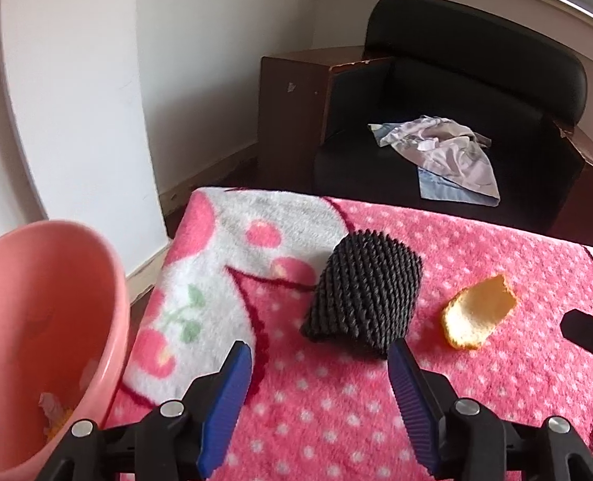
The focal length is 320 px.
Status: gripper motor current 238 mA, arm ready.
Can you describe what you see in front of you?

My gripper is over a pink patterned blanket holding a black textured item and a piece of peel, with a pink bin to the left and a black armchair with a cloth on it behind.

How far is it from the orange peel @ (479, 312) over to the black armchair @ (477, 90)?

95.3 cm

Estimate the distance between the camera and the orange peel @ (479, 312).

21.5 cm

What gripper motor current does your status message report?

The gripper motor current is 238 mA.

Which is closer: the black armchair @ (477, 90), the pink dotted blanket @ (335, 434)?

The pink dotted blanket

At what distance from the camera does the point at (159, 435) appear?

6.2 cm

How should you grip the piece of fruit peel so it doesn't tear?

Gently, with a light pinch.

